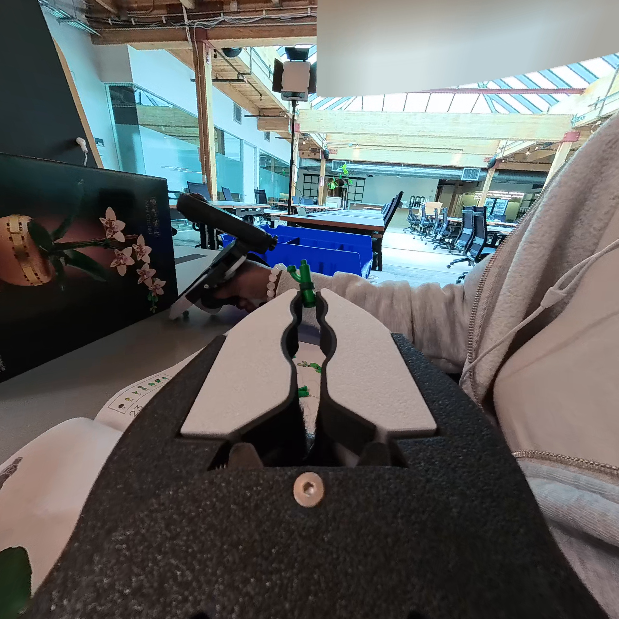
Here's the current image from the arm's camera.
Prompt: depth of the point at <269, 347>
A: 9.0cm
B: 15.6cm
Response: A: 9.0cm

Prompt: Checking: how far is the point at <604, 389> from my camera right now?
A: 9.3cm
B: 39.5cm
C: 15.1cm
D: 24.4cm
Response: C: 15.1cm

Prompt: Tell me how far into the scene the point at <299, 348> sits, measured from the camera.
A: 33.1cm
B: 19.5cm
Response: A: 33.1cm

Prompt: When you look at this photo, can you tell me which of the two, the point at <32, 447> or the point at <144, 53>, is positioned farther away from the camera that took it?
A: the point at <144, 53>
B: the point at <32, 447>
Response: A: the point at <144, 53>

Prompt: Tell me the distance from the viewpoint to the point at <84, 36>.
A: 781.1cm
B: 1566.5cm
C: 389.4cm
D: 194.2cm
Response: C: 389.4cm

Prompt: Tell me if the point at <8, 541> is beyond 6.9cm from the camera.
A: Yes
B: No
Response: A: Yes

